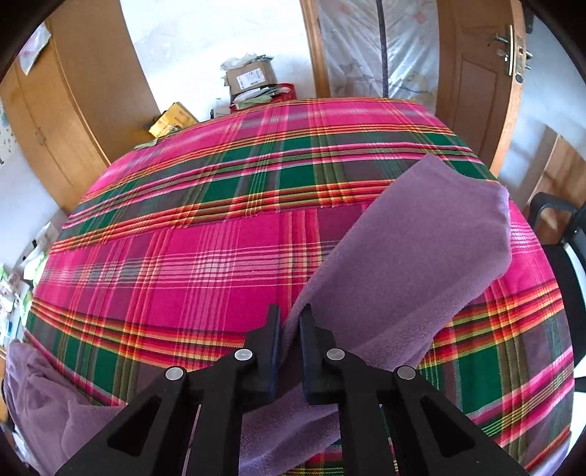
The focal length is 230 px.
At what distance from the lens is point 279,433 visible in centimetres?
8.3

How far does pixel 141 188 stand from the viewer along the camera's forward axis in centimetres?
27.7

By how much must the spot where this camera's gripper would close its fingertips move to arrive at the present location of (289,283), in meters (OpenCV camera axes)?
(-0.003, -0.016, 0.018)

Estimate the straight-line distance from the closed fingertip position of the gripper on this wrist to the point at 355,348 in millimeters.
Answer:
41

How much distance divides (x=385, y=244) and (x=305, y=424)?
0.374 ft

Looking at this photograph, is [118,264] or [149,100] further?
[149,100]

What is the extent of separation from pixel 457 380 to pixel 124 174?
553mm

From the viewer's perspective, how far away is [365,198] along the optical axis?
0.182 meters

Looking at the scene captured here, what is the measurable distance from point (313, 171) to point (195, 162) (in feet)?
0.578

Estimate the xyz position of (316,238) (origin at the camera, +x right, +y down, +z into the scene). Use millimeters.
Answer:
(18, -9, 165)

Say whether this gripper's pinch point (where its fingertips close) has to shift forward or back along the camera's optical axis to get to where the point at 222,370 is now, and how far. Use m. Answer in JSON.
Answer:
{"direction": "back", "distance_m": 0.063}

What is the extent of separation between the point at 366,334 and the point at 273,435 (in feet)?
0.234

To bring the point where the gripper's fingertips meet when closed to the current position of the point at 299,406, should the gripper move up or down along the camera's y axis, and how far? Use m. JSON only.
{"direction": "down", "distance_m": 0.035}

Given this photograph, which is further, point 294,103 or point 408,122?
point 294,103

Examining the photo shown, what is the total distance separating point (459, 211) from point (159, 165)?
0.407 metres

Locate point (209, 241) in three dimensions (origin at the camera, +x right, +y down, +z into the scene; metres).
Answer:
(-0.070, -0.008, 0.182)

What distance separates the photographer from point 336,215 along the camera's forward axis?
0.575 feet

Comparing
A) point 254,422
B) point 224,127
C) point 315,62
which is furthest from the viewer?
point 315,62

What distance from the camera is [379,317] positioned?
0.369ft

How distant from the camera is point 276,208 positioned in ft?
0.629

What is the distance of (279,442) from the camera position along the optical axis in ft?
0.273

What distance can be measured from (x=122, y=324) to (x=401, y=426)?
206 mm

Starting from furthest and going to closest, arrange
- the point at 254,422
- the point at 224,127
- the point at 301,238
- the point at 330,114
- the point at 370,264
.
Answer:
the point at 224,127 → the point at 330,114 → the point at 301,238 → the point at 370,264 → the point at 254,422

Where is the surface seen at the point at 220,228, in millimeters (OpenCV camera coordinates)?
(-62, -20, 190)

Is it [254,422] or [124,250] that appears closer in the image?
[254,422]

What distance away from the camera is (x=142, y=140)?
36.97 inches

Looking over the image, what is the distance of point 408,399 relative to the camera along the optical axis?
0.168 ft
